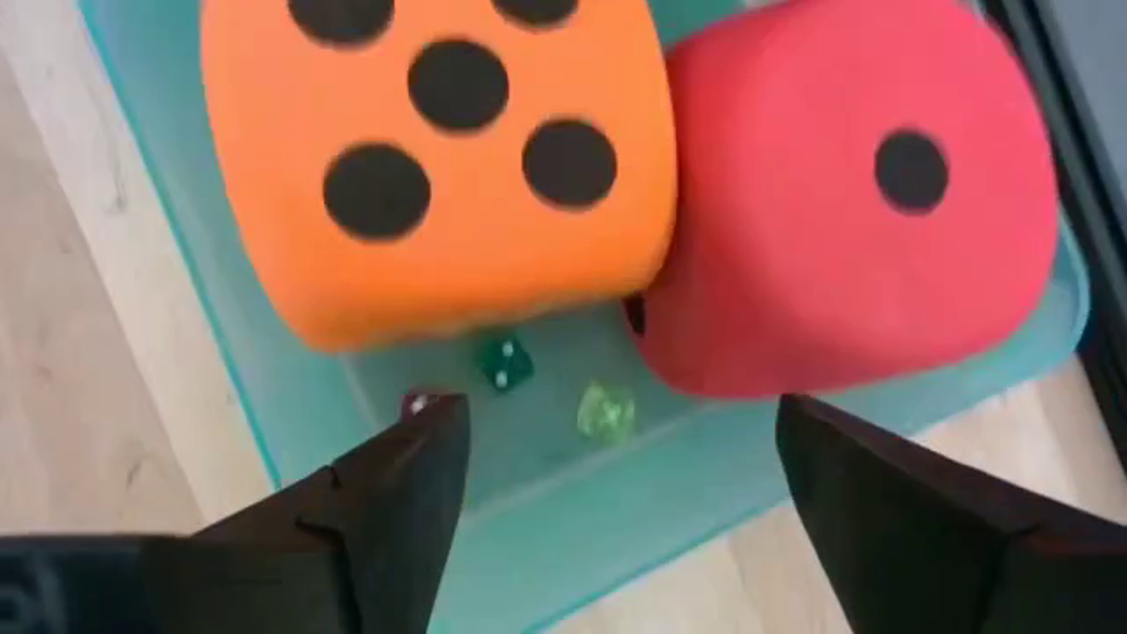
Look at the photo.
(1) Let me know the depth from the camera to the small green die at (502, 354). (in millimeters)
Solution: 171
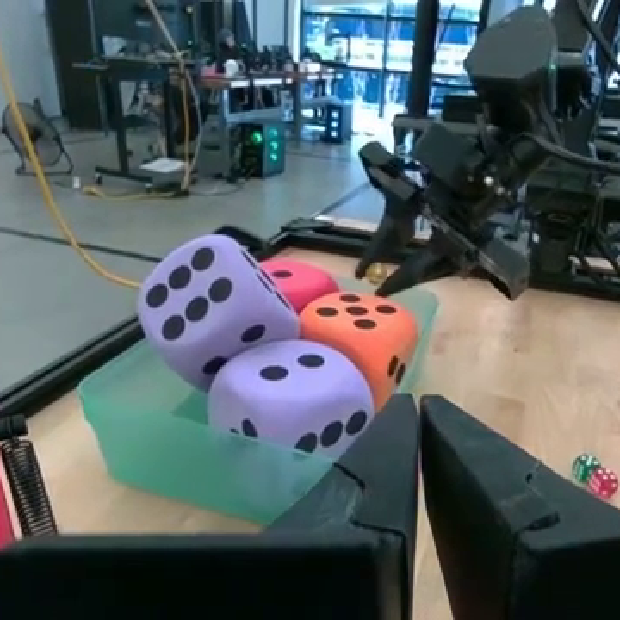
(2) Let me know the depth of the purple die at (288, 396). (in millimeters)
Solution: 319
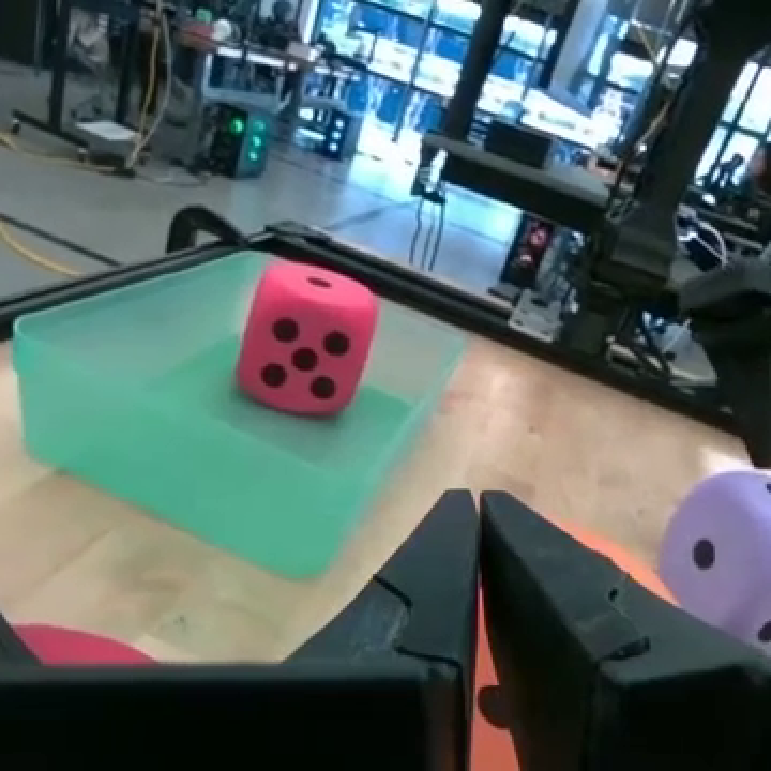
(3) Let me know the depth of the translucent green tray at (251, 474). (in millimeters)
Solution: 310
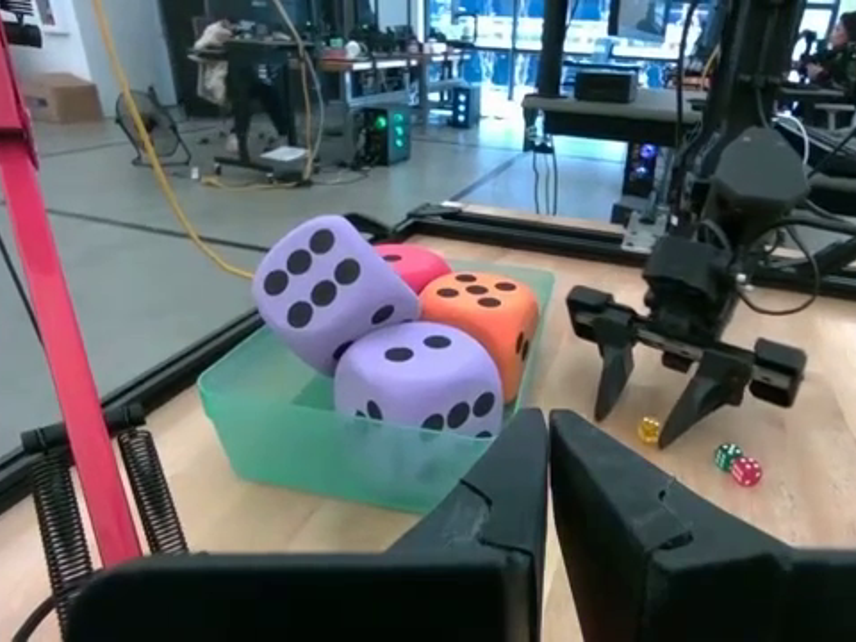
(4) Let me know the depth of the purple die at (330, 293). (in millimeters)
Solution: 347
